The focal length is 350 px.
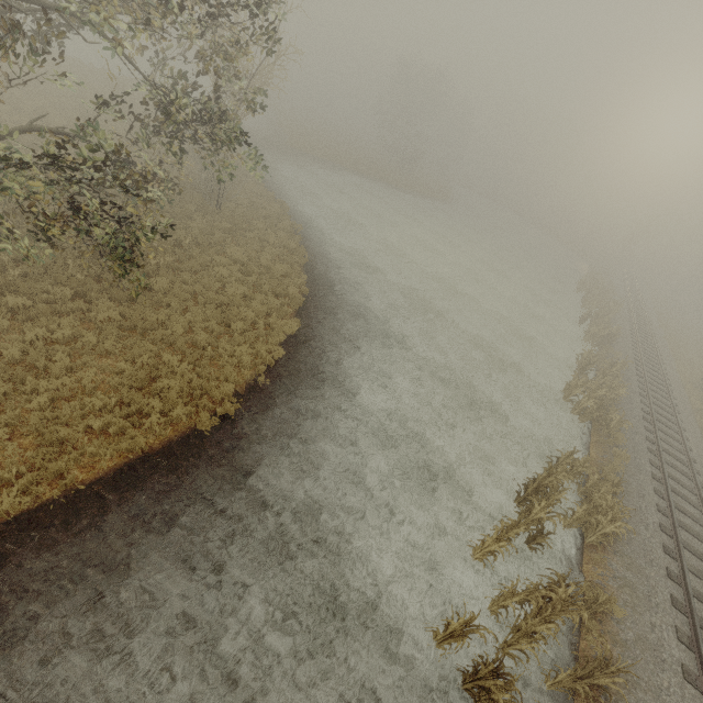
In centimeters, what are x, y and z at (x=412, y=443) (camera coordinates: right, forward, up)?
(214, 1231, -321)

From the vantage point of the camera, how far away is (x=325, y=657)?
7.06m

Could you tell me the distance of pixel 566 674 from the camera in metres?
7.61

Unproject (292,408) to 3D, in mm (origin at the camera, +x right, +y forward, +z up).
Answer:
(-1902, 11375, -1831)

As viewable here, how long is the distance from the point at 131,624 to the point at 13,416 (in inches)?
204

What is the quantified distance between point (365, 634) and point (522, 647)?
3519 mm

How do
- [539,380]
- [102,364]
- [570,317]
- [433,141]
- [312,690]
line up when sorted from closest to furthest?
[312,690], [102,364], [539,380], [570,317], [433,141]

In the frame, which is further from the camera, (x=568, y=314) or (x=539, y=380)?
(x=568, y=314)

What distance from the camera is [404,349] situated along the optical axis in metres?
16.6

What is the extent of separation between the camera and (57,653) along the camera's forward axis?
5.78m

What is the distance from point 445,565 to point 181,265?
14.1 metres

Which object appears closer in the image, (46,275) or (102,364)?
(102,364)

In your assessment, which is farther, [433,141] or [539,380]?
[433,141]

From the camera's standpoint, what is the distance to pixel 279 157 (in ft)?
110

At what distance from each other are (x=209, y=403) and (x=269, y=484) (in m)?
2.84

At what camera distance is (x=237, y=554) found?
7.79 meters

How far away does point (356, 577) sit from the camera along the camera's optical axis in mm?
8383

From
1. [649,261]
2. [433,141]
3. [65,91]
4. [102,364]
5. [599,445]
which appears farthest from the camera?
[649,261]

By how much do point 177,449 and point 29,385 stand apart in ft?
12.3

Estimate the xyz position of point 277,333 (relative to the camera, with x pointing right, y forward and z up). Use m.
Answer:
(-2.87, 13.60, 0.70)

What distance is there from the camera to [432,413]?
13.9 m

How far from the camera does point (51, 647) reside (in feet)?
19.0
